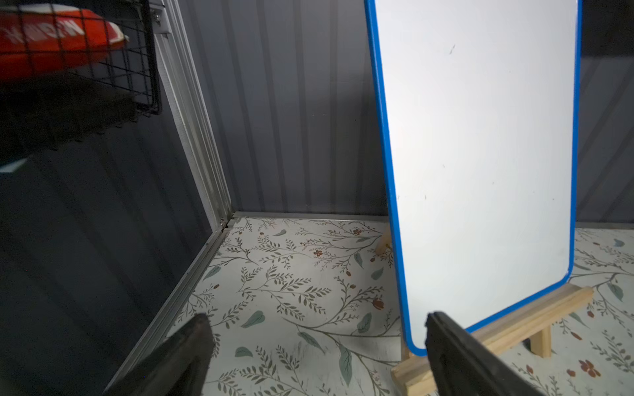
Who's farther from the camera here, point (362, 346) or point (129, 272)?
point (129, 272)
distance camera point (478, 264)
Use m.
around 0.197 metres
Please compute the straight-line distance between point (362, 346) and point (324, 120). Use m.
around 0.330 metres
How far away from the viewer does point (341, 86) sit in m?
around 0.371 metres
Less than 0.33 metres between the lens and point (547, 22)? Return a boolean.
true
